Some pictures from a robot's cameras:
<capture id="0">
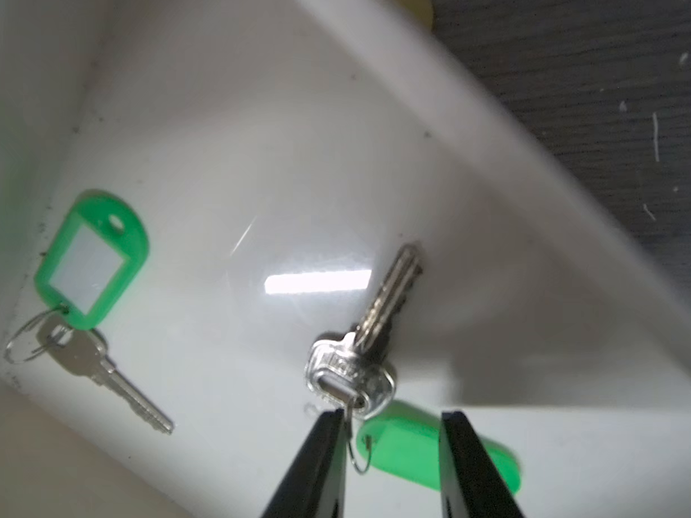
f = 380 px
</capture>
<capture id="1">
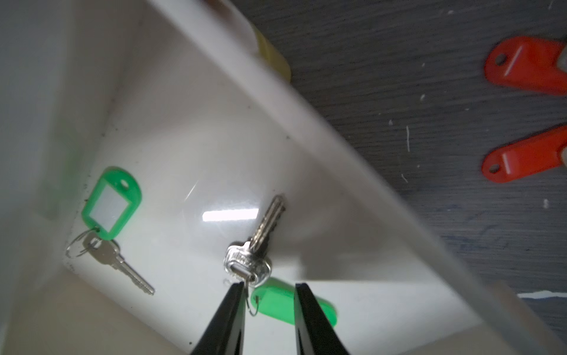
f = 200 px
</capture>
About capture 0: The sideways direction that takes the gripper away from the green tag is right.
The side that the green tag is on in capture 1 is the left.
